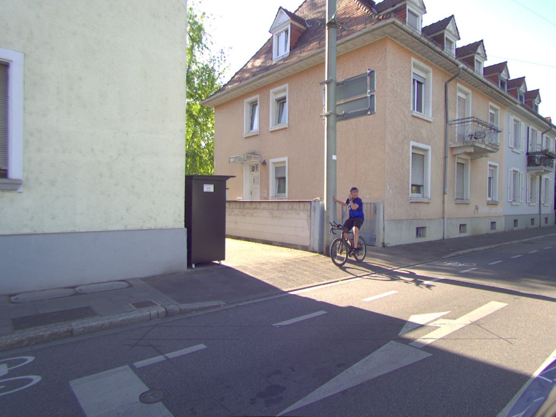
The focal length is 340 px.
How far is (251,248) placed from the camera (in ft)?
33.7

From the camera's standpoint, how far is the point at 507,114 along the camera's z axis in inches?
809

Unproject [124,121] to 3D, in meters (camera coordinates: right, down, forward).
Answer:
(-2.86, -1.57, 6.38)

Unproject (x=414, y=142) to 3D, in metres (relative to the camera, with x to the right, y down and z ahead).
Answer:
(5.25, -2.45, 13.42)

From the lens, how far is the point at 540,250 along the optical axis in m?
12.4

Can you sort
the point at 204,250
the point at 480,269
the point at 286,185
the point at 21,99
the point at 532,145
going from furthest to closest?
the point at 532,145 → the point at 286,185 → the point at 480,269 → the point at 204,250 → the point at 21,99

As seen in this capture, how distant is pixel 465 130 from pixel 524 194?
9334 mm

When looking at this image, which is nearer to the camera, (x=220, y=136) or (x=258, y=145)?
(x=258, y=145)

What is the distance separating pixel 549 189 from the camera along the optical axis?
28.0 m

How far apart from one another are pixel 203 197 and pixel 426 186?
10.5m

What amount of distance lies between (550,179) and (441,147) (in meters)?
19.6

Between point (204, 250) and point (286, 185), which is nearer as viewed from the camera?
point (204, 250)

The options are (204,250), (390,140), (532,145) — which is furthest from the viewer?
(532,145)

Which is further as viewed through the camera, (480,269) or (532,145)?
(532,145)

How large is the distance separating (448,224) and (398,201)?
404 cm

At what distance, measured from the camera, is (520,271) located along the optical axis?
8241 mm

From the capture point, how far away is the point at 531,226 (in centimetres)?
2372

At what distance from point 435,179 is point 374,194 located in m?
3.76

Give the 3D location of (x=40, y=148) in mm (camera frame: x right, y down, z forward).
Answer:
(-3853, -931, 5490)

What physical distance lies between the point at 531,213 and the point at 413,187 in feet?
52.2

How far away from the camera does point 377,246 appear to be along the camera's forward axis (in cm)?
1176

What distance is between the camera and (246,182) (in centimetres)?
1856

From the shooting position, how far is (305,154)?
15.1 meters
